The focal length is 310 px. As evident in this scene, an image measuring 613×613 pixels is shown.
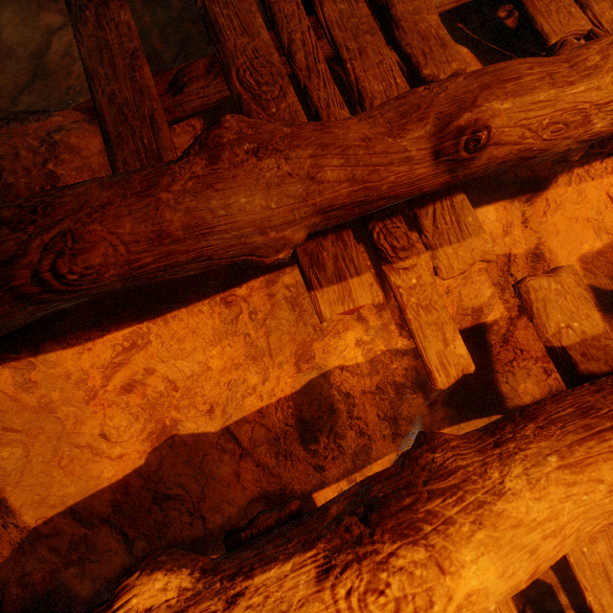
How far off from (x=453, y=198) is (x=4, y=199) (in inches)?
64.0

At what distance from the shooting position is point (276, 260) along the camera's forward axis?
99cm

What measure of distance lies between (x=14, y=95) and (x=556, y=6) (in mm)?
2926

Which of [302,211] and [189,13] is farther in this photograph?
[189,13]

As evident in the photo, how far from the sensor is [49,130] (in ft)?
3.76

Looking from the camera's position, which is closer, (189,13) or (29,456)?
(29,456)

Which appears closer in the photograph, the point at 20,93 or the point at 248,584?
the point at 248,584

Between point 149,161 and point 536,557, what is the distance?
5.36ft

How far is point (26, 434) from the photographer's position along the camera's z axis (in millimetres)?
1159

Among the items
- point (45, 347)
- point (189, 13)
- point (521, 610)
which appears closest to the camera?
point (45, 347)

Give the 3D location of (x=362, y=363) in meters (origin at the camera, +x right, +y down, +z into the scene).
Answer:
(0.29, 0.30, 1.59)

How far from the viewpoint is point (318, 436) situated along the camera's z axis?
60.4 inches

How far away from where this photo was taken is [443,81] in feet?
3.43

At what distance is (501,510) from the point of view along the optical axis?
2.32ft

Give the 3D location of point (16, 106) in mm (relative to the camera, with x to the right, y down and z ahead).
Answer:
(-1641, -1131, 1736)

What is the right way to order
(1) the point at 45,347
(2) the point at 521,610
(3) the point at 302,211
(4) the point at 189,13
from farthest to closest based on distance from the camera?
1. (4) the point at 189,13
2. (2) the point at 521,610
3. (1) the point at 45,347
4. (3) the point at 302,211

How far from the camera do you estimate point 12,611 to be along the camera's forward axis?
3.35 feet

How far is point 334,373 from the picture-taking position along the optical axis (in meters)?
1.57

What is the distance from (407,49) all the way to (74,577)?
103 inches

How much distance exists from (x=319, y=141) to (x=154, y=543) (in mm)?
1750

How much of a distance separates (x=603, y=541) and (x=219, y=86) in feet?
7.41

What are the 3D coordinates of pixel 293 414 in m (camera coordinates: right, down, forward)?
(-0.06, 0.53, 1.52)

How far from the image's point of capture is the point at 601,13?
59.1 inches
